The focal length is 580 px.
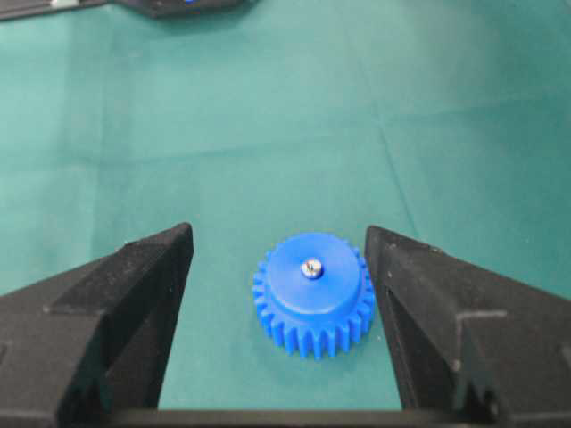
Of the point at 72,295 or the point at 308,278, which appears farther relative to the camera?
the point at 308,278

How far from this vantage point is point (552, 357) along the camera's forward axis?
0.082 meters

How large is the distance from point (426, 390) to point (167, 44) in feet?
1.699

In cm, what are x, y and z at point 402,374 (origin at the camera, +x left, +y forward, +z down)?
(-2.7, 13.2, 3.4)

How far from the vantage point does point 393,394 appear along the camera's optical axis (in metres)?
0.354

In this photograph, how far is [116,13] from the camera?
60.7 centimetres

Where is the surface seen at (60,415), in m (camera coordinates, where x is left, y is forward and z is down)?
(0.029, 0.076, 0.025)

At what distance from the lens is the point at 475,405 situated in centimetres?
8.7

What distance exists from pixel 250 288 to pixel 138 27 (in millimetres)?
332

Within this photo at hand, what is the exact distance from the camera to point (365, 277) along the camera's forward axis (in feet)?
1.205

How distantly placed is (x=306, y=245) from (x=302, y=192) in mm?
91

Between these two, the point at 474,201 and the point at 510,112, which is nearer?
the point at 474,201

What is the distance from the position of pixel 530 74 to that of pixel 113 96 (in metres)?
0.373

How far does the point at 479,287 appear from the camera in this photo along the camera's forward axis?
106 mm

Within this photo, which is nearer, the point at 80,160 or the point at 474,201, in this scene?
the point at 474,201

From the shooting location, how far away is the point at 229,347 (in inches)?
14.94

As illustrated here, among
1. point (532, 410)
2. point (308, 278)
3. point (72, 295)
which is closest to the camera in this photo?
point (532, 410)

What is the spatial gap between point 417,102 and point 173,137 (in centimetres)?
21.1

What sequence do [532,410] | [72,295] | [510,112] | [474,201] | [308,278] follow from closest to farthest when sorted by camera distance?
[532,410] < [72,295] < [308,278] < [474,201] < [510,112]

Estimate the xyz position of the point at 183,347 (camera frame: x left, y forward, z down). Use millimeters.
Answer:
(65, 382, 82)

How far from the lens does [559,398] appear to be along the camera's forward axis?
7.8cm

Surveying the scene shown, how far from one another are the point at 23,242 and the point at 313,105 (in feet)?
0.858

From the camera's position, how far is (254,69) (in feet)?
1.768
